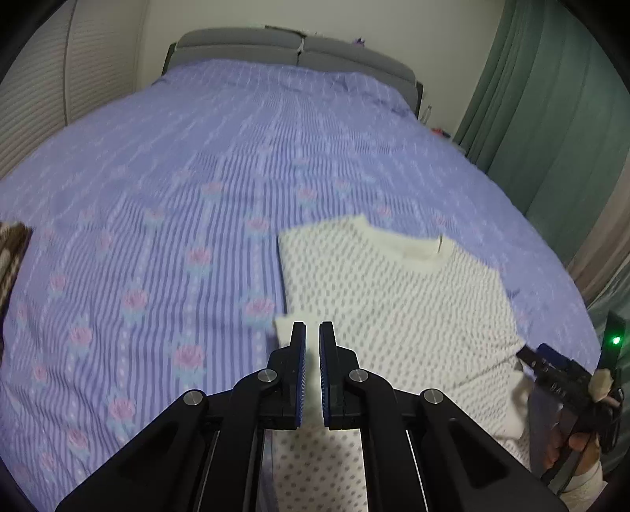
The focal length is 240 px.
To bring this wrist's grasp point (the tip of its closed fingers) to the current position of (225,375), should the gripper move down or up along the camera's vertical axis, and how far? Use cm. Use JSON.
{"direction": "down", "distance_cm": 3.5}

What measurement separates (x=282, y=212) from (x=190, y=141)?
233mm

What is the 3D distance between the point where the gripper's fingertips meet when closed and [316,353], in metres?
0.029

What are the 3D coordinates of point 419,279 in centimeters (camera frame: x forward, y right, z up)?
(22.8, 10.9, -1.1)

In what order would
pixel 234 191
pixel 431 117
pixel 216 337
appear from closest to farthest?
pixel 216 337
pixel 234 191
pixel 431 117

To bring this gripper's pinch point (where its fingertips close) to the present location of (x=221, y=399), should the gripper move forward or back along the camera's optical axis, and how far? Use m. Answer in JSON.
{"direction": "back", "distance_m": 0.066}

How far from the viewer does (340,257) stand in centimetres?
21.2

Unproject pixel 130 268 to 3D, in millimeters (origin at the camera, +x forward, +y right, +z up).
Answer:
(163, -152, 0)

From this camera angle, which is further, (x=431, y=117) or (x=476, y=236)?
(x=431, y=117)

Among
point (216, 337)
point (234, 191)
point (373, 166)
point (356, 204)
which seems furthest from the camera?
point (373, 166)

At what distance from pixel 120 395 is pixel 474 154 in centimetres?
226.4

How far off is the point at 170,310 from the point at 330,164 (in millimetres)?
285

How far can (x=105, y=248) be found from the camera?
6.47 inches

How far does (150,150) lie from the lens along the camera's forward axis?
28.2cm

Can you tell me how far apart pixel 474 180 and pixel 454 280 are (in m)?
0.532

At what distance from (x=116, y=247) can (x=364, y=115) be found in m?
0.802

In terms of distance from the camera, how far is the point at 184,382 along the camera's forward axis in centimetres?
13.0

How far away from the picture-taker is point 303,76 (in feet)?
3.263

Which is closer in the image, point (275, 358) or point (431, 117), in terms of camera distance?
point (275, 358)

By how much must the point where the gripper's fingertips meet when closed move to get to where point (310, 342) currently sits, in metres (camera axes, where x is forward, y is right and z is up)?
(0.024, -0.001, -0.014)

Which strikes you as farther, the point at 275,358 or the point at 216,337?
the point at 216,337

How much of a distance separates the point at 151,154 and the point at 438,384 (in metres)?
0.442

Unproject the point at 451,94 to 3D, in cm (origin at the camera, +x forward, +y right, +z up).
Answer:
(145.0, 121.9, 151.7)

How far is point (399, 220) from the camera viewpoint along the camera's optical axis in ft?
0.935

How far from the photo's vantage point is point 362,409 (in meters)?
0.063

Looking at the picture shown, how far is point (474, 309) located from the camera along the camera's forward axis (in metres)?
0.220

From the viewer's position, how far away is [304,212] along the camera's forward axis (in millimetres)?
245
